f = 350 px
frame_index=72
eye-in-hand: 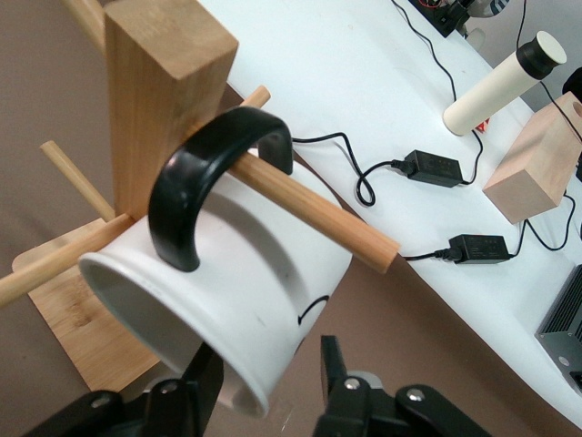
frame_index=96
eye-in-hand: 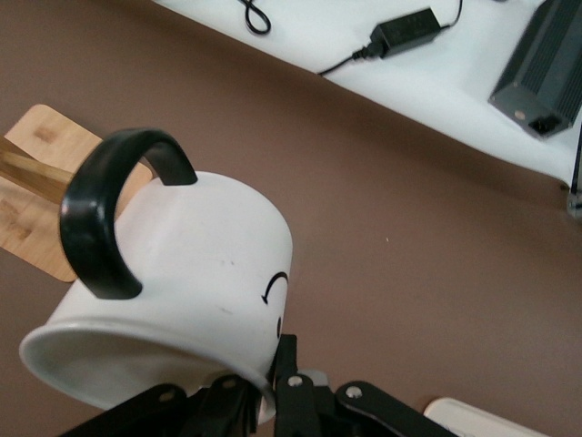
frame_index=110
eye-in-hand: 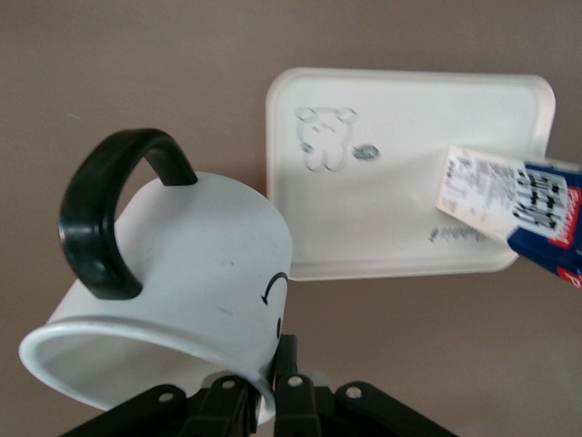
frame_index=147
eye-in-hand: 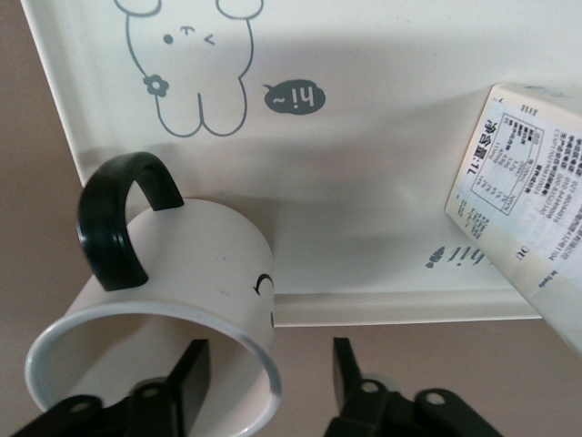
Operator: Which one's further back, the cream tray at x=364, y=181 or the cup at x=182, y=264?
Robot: the cream tray
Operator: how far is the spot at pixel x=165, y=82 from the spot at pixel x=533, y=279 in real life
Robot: ~178mm
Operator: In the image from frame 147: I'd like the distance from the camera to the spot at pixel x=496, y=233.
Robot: ~161mm
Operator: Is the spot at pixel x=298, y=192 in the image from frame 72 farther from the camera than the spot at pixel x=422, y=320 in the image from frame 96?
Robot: no
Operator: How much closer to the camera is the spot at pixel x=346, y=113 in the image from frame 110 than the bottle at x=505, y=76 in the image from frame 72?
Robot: 260mm
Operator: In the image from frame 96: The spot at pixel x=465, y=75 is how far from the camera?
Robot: ~581mm
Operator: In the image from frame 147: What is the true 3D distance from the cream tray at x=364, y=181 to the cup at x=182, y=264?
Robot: ~105mm
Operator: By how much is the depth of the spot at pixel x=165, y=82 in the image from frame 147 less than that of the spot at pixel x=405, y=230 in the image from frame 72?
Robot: 412mm
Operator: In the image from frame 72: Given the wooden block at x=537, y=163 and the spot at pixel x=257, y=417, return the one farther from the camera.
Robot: the wooden block at x=537, y=163
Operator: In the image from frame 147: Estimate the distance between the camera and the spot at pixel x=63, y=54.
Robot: ~147mm
